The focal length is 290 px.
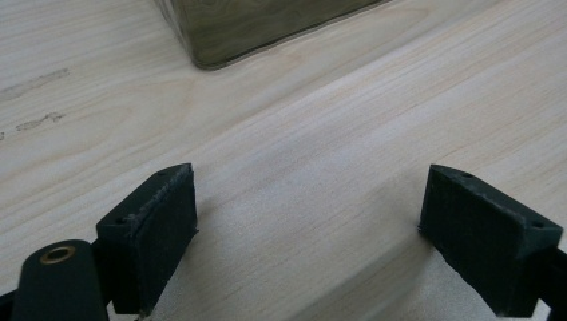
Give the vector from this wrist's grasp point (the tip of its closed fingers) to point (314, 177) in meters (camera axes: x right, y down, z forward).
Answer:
(0.003, -0.001, 0.005)

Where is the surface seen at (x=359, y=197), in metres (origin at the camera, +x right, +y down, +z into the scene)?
(0.030, 0.014, 0.115)

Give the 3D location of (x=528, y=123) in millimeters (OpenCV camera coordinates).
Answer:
(110, -17, 130)

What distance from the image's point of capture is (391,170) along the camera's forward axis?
0.394 feet

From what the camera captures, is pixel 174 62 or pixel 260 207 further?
pixel 174 62

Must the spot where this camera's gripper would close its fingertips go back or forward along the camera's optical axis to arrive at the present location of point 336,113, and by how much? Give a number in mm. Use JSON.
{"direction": "forward", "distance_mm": 19}

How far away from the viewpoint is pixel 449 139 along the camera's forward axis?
126mm

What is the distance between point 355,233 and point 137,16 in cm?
16.4

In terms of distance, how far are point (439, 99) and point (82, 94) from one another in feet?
0.559

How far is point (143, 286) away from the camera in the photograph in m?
0.064

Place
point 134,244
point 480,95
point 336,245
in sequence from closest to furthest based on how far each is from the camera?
point 134,244, point 336,245, point 480,95

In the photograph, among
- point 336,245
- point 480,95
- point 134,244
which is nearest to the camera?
point 134,244

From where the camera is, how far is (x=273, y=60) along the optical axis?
147mm

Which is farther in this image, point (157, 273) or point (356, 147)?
point (356, 147)

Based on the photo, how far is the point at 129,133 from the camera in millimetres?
129

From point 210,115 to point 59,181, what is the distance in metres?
0.067

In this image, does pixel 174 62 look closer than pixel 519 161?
No

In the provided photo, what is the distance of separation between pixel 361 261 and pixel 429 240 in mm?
27

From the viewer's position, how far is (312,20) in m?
0.156

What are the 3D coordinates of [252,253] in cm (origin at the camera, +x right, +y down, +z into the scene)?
(-1.2, 3.4, 10.6)

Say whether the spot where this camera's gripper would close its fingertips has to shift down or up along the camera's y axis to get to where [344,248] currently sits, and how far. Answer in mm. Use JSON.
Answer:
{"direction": "down", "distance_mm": 25}

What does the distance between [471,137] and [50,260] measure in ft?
0.491

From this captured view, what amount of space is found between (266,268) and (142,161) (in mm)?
69

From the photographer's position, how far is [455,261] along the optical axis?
0.267 ft

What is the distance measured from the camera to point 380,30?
157 mm

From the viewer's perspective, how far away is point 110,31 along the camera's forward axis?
0.158 m

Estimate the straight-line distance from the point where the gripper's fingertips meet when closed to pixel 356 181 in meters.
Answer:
0.020
